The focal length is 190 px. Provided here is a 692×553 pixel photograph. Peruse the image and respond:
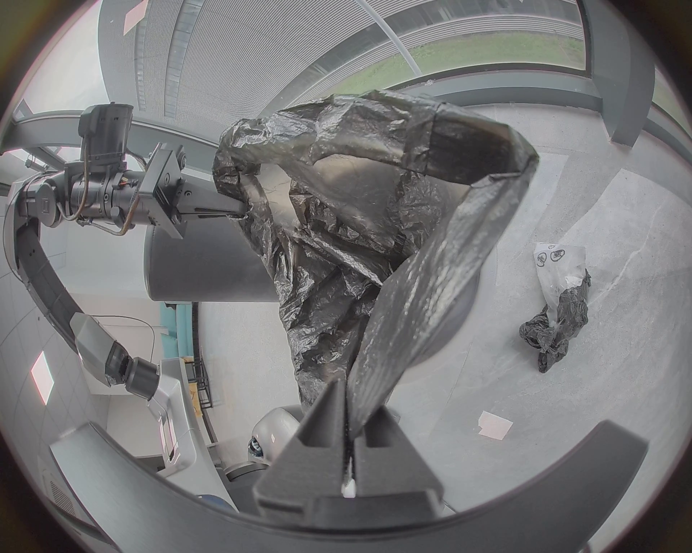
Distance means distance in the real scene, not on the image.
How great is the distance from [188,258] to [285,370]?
569 millimetres

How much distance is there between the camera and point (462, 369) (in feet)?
0.977

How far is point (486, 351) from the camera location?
274mm

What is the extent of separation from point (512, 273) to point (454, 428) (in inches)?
12.69

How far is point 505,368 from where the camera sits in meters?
0.246

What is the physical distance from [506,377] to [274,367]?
0.831m

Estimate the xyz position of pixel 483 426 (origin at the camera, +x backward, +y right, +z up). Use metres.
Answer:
(-0.247, 0.265, -0.284)

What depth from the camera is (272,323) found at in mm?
804

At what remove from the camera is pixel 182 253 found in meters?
0.308

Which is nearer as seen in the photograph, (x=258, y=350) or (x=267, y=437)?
(x=267, y=437)

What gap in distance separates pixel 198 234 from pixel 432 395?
59.0 centimetres

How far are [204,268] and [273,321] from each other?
0.493m

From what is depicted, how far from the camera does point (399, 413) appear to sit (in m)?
0.369

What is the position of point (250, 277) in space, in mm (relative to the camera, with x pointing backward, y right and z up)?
(-427, -230, 2)

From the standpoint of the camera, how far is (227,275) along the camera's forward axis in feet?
1.286

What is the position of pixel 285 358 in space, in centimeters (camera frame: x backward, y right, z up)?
(-70.8, -24.4, -32.8)

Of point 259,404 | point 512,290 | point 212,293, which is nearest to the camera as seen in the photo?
point 512,290

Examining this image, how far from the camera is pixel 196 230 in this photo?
1.045ft

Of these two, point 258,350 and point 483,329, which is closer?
point 483,329

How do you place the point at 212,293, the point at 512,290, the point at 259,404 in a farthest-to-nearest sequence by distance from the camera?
the point at 259,404, the point at 212,293, the point at 512,290

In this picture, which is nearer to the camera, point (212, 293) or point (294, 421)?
point (294, 421)

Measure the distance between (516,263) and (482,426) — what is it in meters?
0.312

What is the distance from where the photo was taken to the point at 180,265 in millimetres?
315
